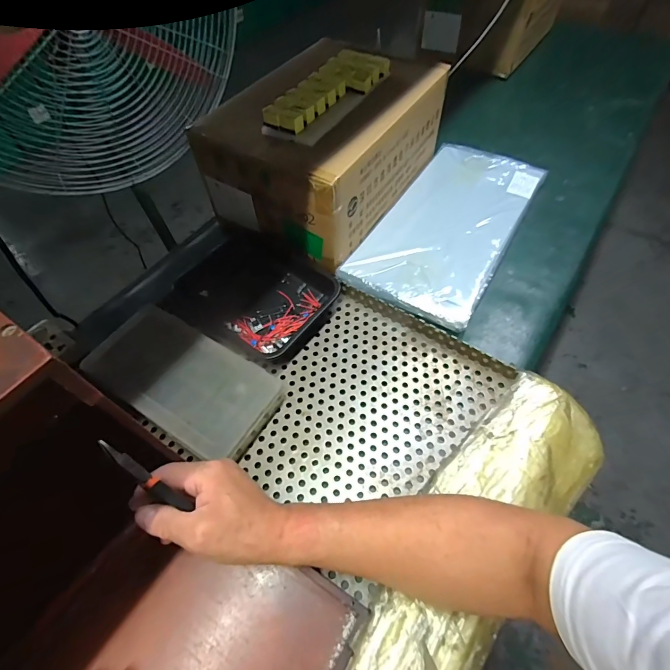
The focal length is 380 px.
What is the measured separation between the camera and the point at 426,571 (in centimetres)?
31.7

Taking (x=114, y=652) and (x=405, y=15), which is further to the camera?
(x=405, y=15)

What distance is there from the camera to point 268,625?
36.7cm

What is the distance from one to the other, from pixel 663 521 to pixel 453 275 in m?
1.24

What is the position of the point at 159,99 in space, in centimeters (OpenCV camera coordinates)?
(-49.7, -66.6, 107.0)

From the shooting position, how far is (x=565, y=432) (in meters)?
0.43

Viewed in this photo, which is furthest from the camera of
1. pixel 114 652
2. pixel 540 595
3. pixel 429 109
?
pixel 429 109

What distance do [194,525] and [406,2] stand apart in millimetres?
1430

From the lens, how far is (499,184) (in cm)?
74.0

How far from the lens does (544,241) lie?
681 millimetres

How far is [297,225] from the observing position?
24.11 inches

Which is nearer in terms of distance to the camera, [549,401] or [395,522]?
[395,522]

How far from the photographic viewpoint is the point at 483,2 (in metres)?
1.05

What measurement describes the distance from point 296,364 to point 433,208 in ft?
1.45

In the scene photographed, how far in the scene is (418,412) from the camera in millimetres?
490

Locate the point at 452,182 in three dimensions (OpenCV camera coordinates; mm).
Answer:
(239, -311, 768)

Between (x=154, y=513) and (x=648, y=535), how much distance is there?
148.4 cm

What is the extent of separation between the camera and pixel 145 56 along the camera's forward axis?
968 millimetres

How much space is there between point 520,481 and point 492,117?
1001 mm

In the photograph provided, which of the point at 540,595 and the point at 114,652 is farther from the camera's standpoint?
the point at 114,652

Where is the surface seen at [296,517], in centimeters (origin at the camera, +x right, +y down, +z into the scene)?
(-3.5, 16.4, 33.9)

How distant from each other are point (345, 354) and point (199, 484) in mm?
271

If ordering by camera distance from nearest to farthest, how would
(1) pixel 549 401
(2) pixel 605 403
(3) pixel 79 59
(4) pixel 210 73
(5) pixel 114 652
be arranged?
1. (5) pixel 114 652
2. (1) pixel 549 401
3. (3) pixel 79 59
4. (4) pixel 210 73
5. (2) pixel 605 403
